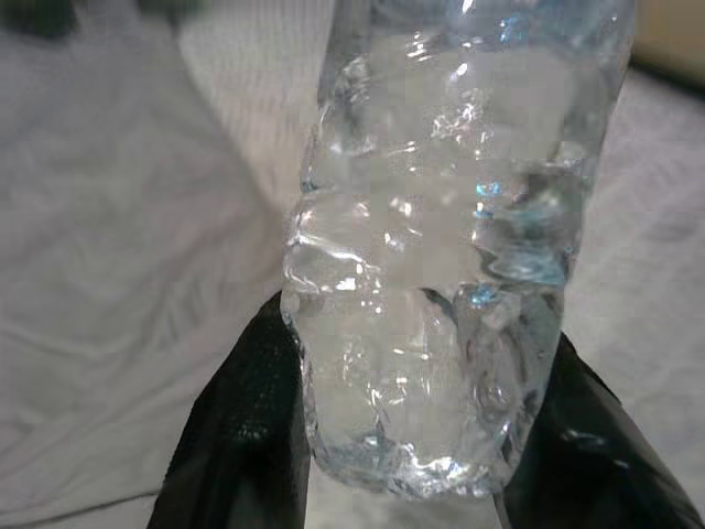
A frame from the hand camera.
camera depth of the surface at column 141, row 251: 0.37 m.
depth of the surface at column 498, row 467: 0.07 m.
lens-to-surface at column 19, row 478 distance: 0.22 m.
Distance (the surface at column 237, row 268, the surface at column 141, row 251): 0.09 m.
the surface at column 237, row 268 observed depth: 0.35 m.
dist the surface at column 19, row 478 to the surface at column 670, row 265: 0.44 m.
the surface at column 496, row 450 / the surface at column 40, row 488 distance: 0.24 m.
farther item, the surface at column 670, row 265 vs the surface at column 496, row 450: The surface at column 670, row 265.
